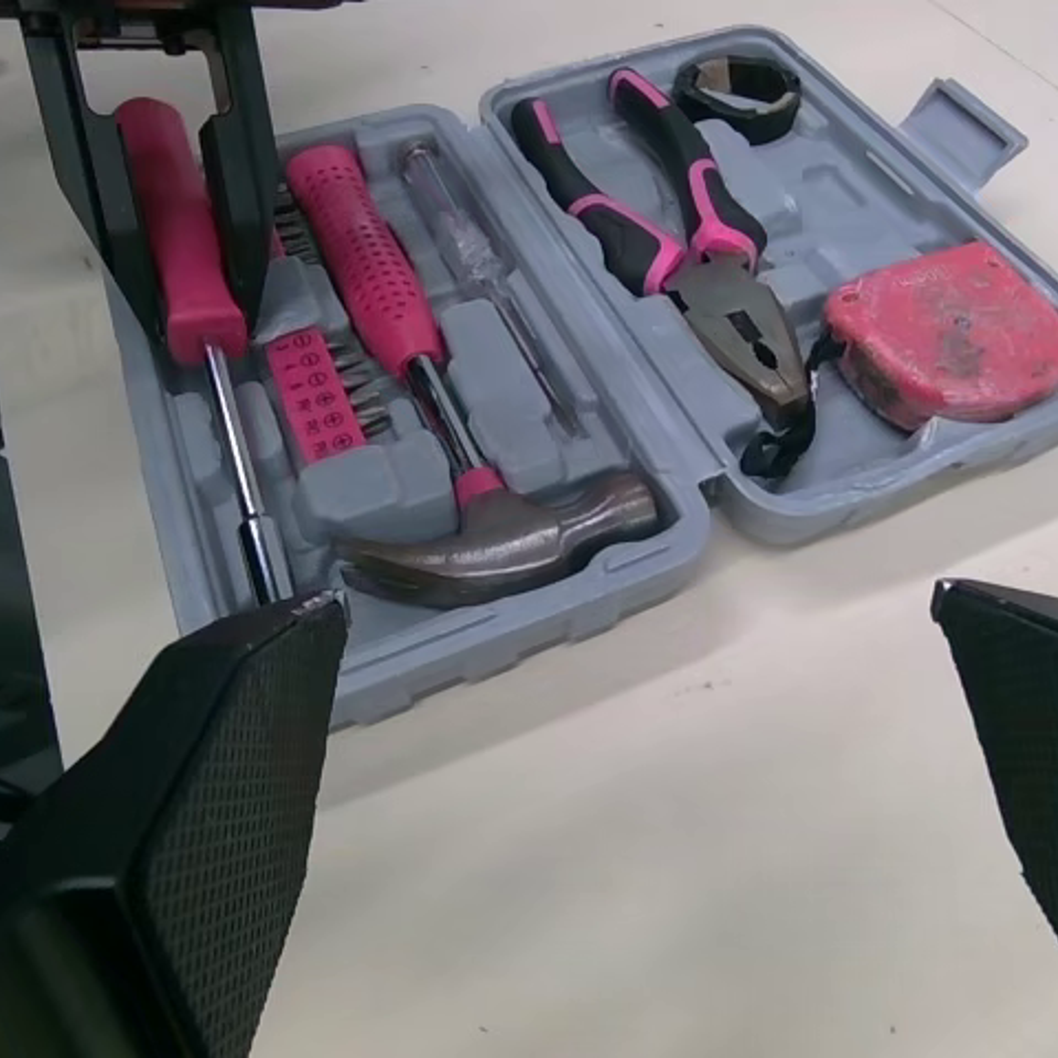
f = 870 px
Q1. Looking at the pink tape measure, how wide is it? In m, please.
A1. Close to 0.061 m.

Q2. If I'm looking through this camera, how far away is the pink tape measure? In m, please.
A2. 0.234 m, roughly.

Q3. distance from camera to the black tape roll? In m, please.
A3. Depth: 0.327 m.

